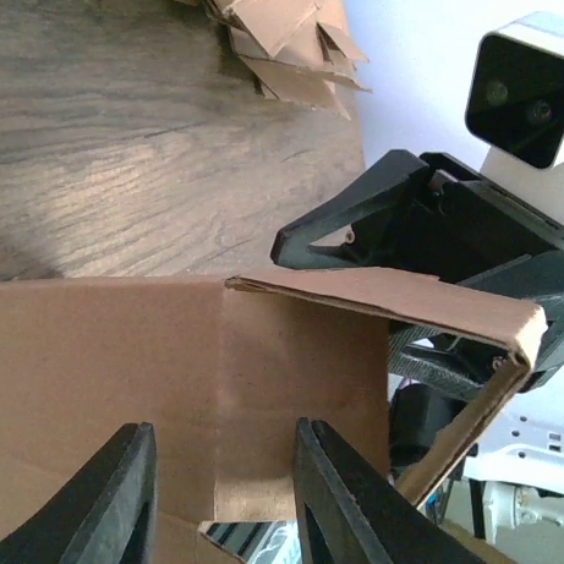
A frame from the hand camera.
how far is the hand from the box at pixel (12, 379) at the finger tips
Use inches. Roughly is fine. 3 inches.
